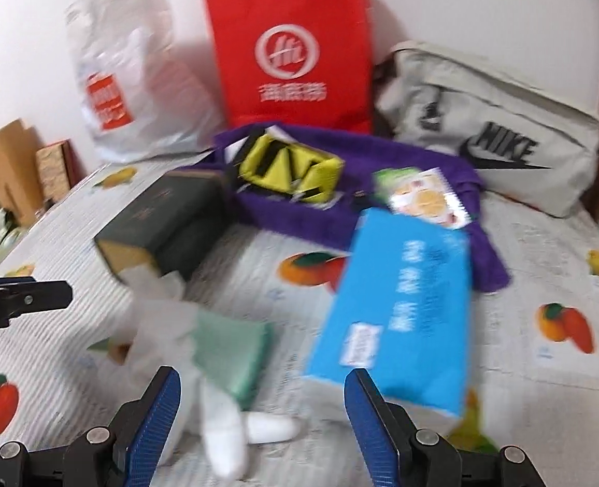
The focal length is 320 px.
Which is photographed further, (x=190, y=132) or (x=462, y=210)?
(x=190, y=132)

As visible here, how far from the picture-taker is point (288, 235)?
32.2cm

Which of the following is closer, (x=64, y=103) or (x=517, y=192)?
(x=517, y=192)

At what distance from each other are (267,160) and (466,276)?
25.5cm

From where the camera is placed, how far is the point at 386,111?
441 millimetres

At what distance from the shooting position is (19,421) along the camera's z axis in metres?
0.156

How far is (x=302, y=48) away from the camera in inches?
15.59

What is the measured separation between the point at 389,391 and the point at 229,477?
10.5 centimetres

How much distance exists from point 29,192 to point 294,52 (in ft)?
2.878

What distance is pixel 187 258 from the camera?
269 mm

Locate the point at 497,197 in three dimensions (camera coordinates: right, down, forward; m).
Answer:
(0.279, -0.074, 0.386)

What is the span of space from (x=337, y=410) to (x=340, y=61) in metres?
0.427

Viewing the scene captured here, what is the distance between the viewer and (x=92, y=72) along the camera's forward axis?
1.217ft

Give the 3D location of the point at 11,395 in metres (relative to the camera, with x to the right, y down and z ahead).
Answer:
(-0.258, 0.127, 0.174)

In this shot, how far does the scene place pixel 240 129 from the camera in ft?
1.545

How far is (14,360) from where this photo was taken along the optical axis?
203 mm

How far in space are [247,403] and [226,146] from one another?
1.132 feet

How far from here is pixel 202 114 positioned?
0.480m

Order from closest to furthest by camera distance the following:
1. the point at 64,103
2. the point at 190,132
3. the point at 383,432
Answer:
1. the point at 383,432
2. the point at 190,132
3. the point at 64,103

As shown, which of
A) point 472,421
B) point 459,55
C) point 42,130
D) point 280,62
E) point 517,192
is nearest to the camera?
point 472,421

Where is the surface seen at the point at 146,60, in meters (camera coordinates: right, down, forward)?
(-0.208, -0.277, 0.371)

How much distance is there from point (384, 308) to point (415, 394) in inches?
2.09

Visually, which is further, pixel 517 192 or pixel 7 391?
pixel 517 192
